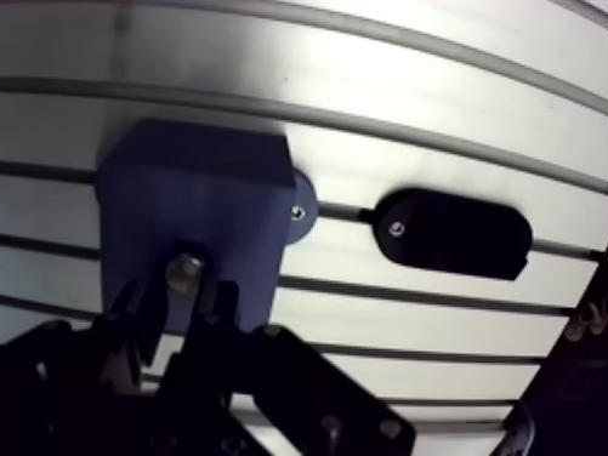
How far back from the lens is the spot at 341,295? I need it in mm.

About 284 millimetres from the camera.

Depth comparison between the spot at 283,432 and the spot at 77,288: which is farther?

I think the spot at 77,288.

Guess how far the spot at 402,409 is from the lens. I need it in mm.

346 millimetres or so.

Looking at this photo, is the spot at 471,284 farther from the camera than the spot at 393,108?

Yes

Where along the depth axis is the spot at 538,115, counting from the camera? I need it in mm.

About 236 millimetres.

